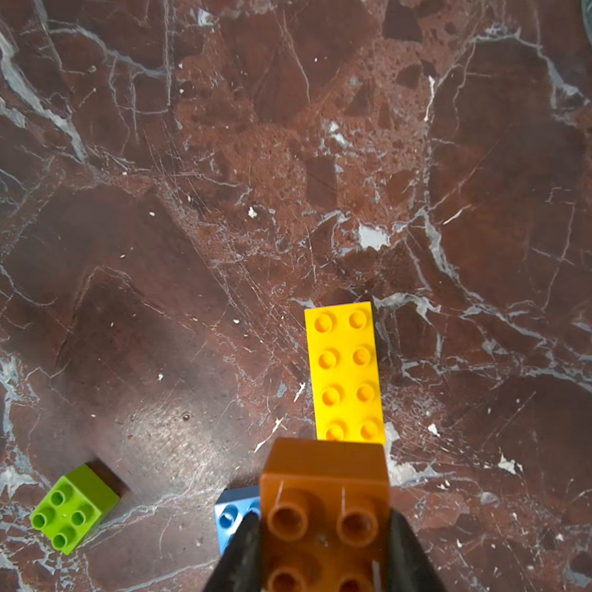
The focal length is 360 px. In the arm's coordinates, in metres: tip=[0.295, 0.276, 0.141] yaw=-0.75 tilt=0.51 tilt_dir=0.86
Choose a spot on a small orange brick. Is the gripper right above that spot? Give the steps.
Small orange brick: pixel (324, 514)
Where the gripper would land: (323, 527)
Error right in the picture: about 0.000 m
Error up in the picture: about 0.007 m
Picture right, in the arm's axes = (cos(yaw), sin(yaw)) = (cos(-0.75), sin(-0.75)) = (0.732, -0.682)
Picture up, in the arm's axes = (-sin(yaw), cos(yaw)) = (0.682, 0.732)
Move = error right * picture right + error up * picture up = 0.000 * (0.732, -0.682) + 0.007 * (0.682, 0.732) = (0.005, 0.005) m
New position = tip + move = (0.295, 0.276) + (0.005, 0.005) = (0.300, 0.281) m
Distance to move = sqrt(0.005^2 + 0.005^2) = 0.007 m
Lined up (within 0.02 m)? 0.007 < 0.02, so yes
